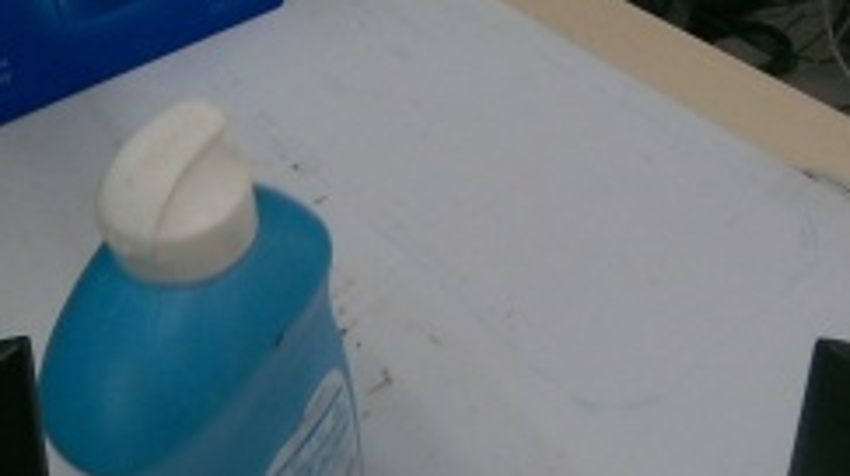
What's the actual width across the white cap? Tell me briefly. -> 0.035 metres wide.
Checking: how far is the white cap from my camera right now? Answer in a sentence. -> That's 0.165 metres.
